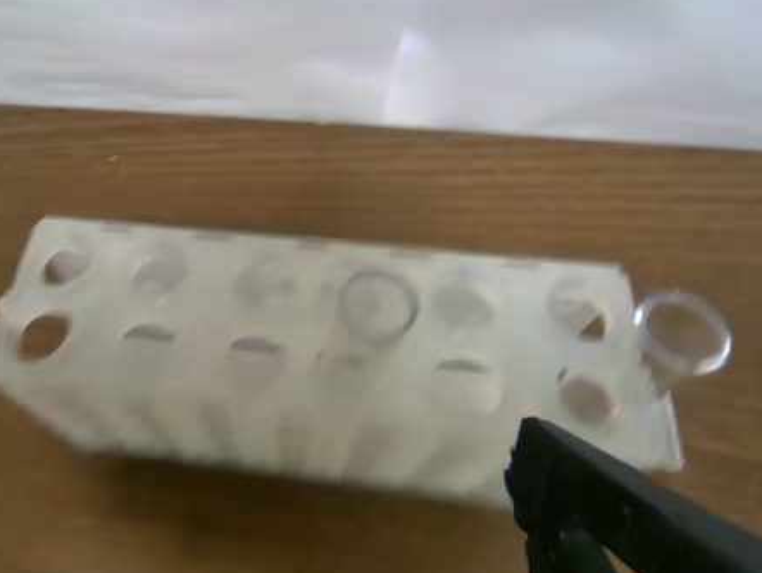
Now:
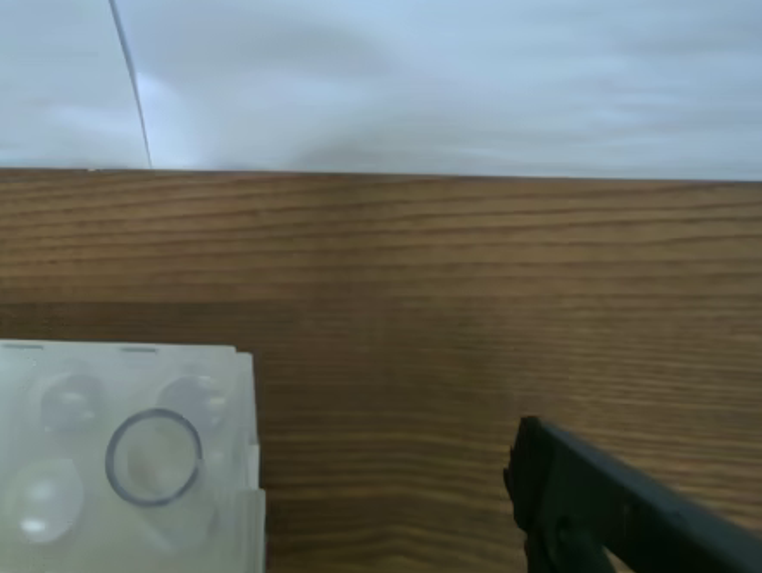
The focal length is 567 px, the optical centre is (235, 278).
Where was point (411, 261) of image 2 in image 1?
[655, 226]
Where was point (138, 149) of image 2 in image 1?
[373, 105]
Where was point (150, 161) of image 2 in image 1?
[381, 117]
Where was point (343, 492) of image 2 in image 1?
hidden
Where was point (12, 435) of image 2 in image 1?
[418, 331]
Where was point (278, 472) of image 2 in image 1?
hidden
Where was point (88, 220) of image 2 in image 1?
[326, 169]
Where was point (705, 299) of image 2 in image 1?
out of view
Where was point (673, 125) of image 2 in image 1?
out of view
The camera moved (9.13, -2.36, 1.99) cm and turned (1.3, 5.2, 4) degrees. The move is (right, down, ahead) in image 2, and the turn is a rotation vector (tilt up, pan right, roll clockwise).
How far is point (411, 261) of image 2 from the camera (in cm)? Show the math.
In image 1: (655, 226)
Lens distortion: small
Corrected for the turn = (655, 226) rotated by (-1.3, -5.2, -4) degrees = (576, 216)
Shift in x = 576 − 411 = 165 px
Pixels from centre = 576 − 235 = 341 px
Depth = (focal length × move right − pixels from centre × move ahead) / shift = (567 × 9.13 − 341 × 1.99) / 165 = (5176.71 − 678.59) / 165 = 4498.12 / 165 = 27.3 cm
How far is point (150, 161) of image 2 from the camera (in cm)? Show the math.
In image 1: (381, 117)
Lens distortion: small
Corrected for the turn = (381, 117) rotated by (-1.3, -5.2, -4) degrees = (316, 126)
Shift in x = 316 − 150 = 166 px
Pixels from centre = 316 − 235 = 81 px
Depth = (focal length × move right − pixels from centre × move ahead) / shift = (567 × 9.13 − 81 × 1.99) / 166 = (5176.71 − 161.19) / 166 = 5015.52 / 166 = 30.2 cm
